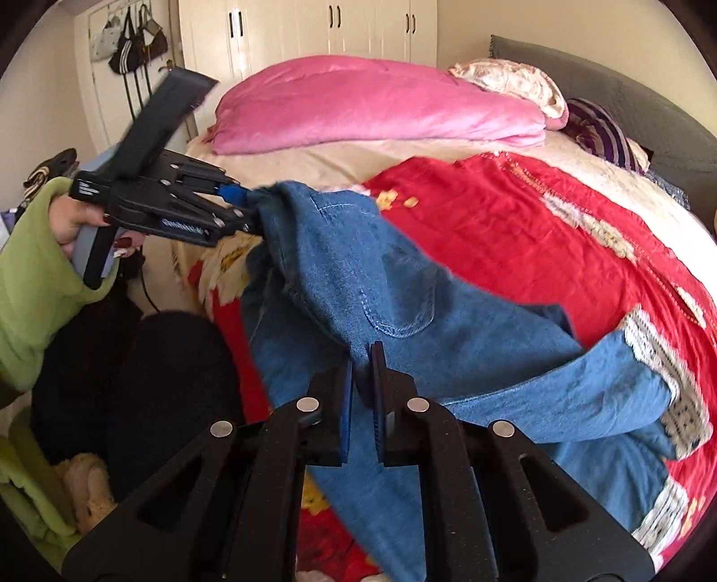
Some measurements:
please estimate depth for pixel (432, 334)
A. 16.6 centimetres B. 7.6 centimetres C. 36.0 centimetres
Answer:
A
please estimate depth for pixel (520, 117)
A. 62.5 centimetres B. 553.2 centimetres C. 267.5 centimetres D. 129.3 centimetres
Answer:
A
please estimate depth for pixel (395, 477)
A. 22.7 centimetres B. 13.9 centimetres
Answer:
B
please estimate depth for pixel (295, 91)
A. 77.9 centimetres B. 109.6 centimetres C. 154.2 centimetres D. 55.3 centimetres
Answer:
D
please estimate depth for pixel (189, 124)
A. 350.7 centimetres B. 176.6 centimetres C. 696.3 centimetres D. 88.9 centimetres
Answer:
B
